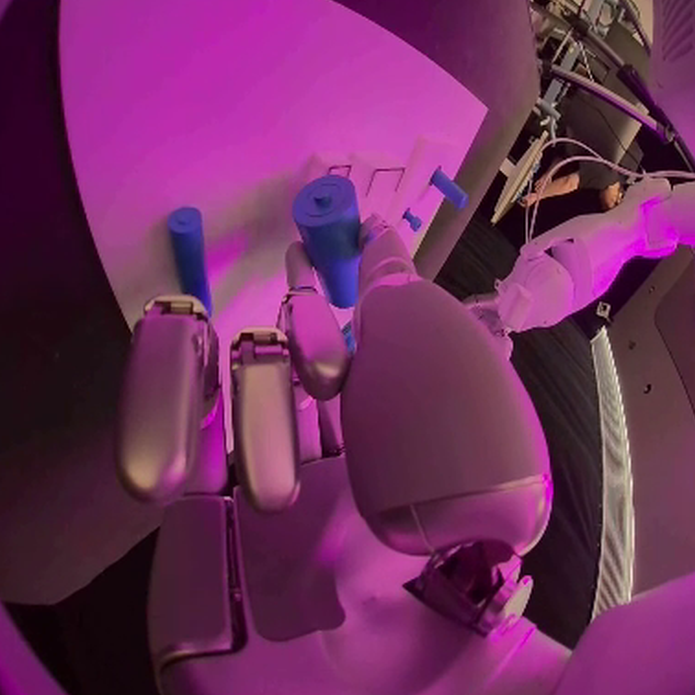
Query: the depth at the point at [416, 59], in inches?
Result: 4.3in.
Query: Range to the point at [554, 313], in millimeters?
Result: 291mm.
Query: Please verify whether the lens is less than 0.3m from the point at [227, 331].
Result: Yep.
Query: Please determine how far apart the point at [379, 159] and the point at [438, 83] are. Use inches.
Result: 3.1in.
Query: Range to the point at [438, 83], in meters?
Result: 0.139m.
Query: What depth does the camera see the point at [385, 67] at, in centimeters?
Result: 10.3cm.
